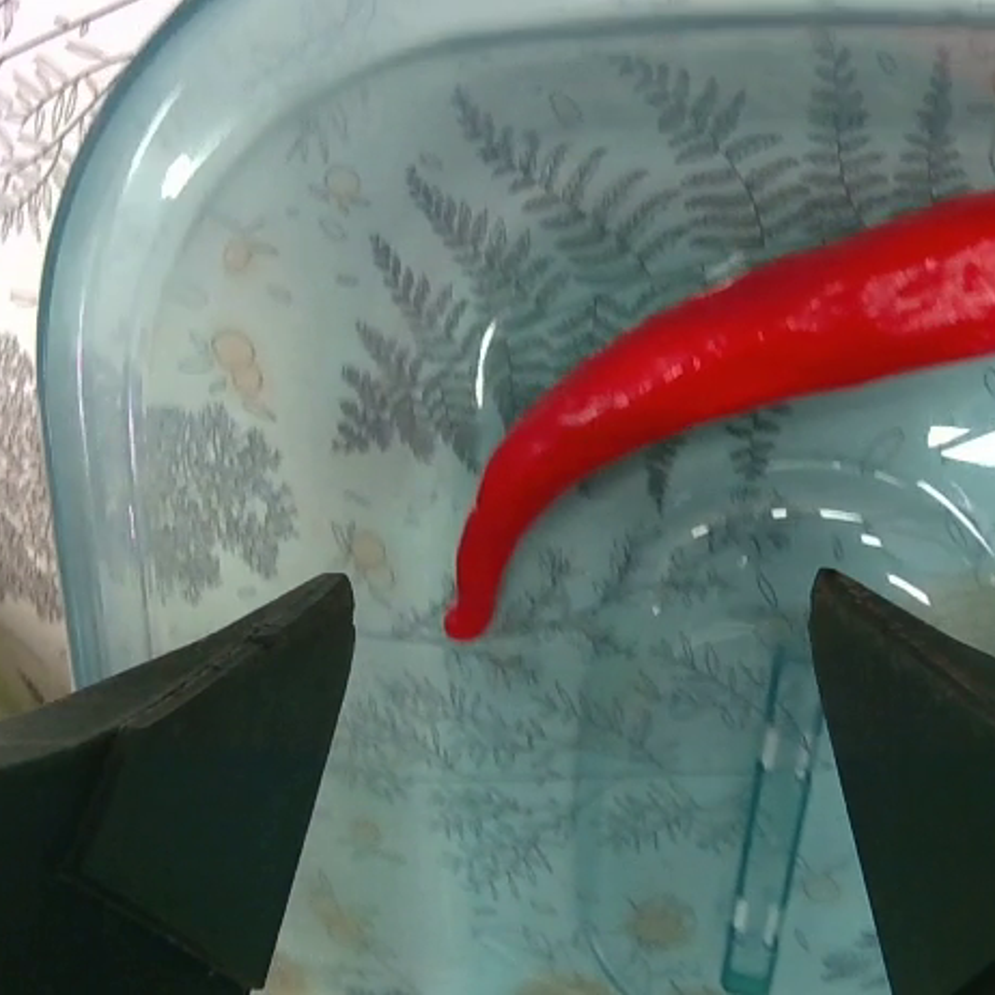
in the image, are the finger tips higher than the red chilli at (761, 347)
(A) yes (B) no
B
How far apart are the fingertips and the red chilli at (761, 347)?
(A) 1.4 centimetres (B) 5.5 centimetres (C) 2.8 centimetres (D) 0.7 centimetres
B
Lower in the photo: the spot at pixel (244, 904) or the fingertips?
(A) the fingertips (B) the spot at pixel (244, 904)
B
